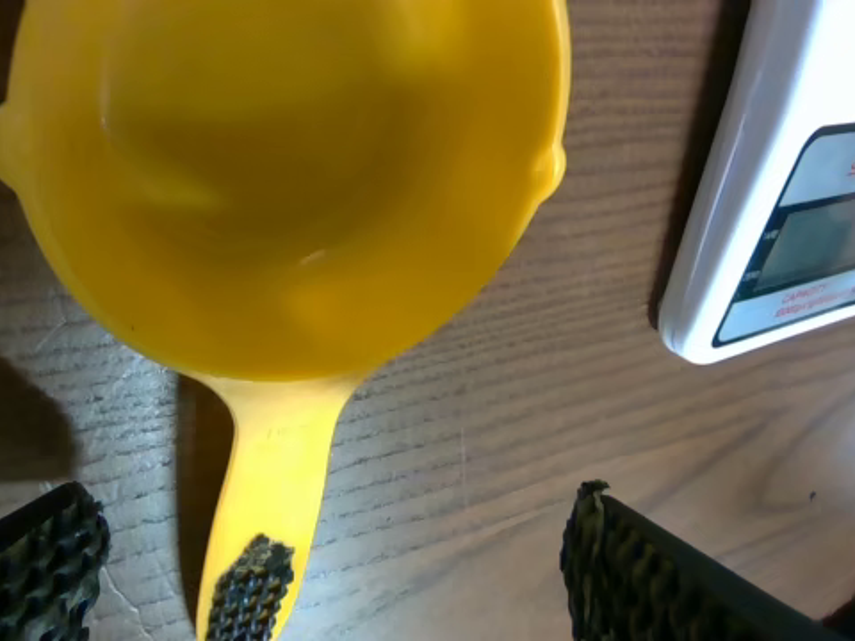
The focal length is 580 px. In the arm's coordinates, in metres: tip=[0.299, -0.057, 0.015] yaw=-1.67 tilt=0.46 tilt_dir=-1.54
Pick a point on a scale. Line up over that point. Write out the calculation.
Scale: pixel (791, 260)
Where the gripper would land: (318, 498)
Offset right in the picture ≈ 0.126 m
Offset up in the picture ≈ 0.029 m
Picture right, in the arm's axes = (cos(yaw), sin(yaw)) = (cos(-1.67), sin(-1.67)) = (-0.099, -0.995)
Picture up, in the arm's axes = (-sin(yaw), cos(yaw)) = (0.995, -0.099)
Move = offset right · picture right + offset up · picture up = 0.126 · (-0.099, -0.995) + 0.029 · (0.995, -0.099) = (0.016, -0.128) m
Target = tip + move = (0.299, -0.057) + (0.016, -0.128) = (0.315, -0.185) m
Distance to move = √(0.016² + (-0.128)²) = 0.129 m
Lined up before the move (within 0.02 m)? 0.129 ≥ 0.02, so no
